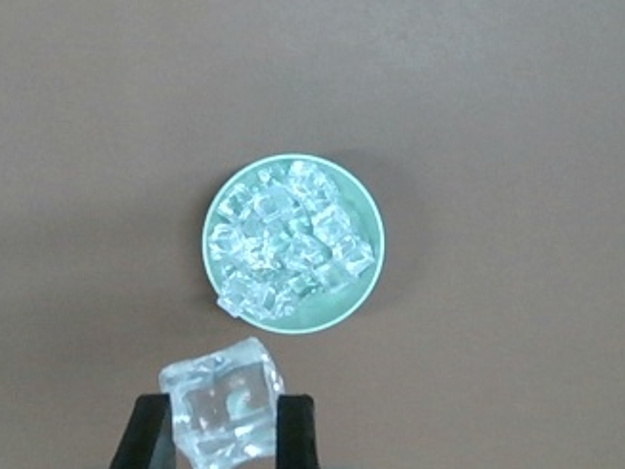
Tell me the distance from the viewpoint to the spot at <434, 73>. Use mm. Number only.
581
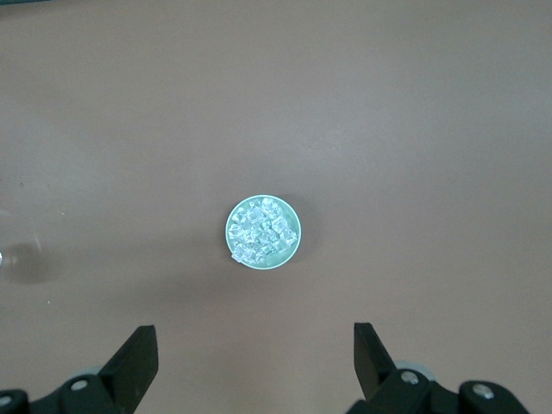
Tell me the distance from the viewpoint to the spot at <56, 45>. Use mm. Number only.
615
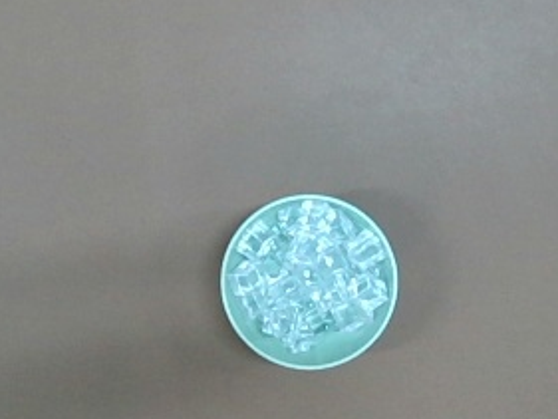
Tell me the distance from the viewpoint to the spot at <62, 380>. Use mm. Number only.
661
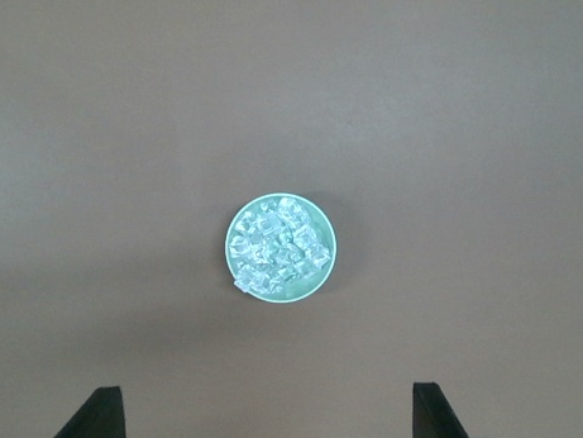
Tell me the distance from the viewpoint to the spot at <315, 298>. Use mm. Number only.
654
